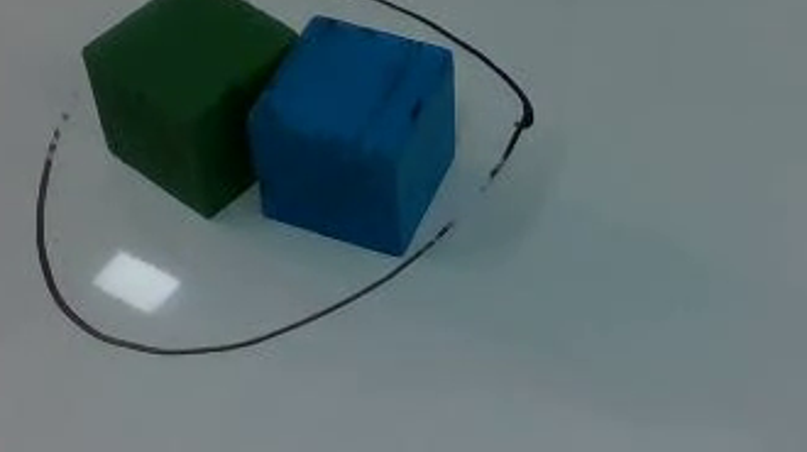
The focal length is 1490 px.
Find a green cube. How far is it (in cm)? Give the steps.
Pixel: (189, 89)
Opposite edges: (134, 167), (243, 2)
Apparent span = sqrt((243 - 134)^2 + (167 - 2)^2) = 198 px
Physical span: about 6.5 cm
Depth = focal length * physical span / apparent span = 1490 * 6.5 / 198 = 48.9 cm
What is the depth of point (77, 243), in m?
0.479
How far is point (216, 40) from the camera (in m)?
0.468
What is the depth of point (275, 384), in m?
0.443
